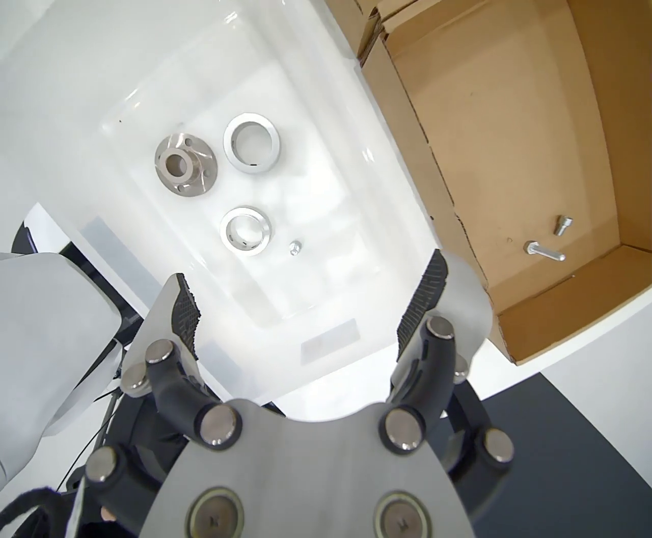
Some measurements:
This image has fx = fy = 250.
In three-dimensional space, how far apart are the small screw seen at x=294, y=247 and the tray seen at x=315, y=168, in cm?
around 8.2 cm
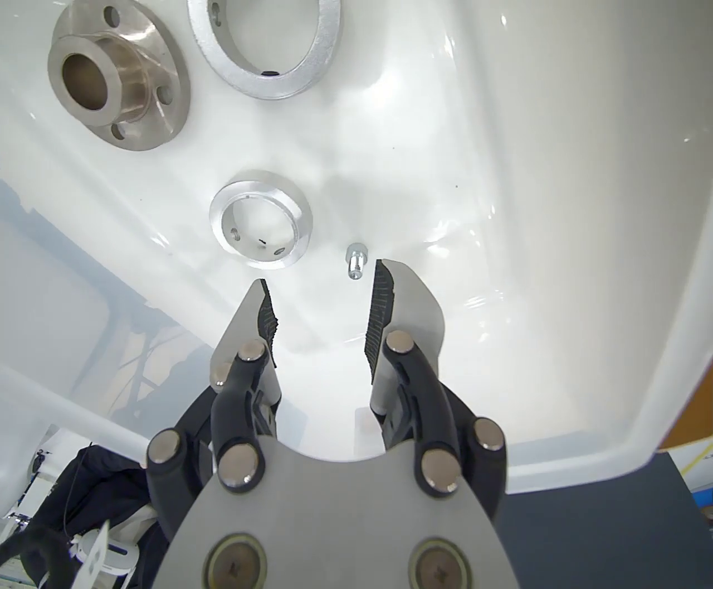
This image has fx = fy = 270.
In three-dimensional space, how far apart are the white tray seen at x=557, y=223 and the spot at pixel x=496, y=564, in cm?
around 14.6 cm
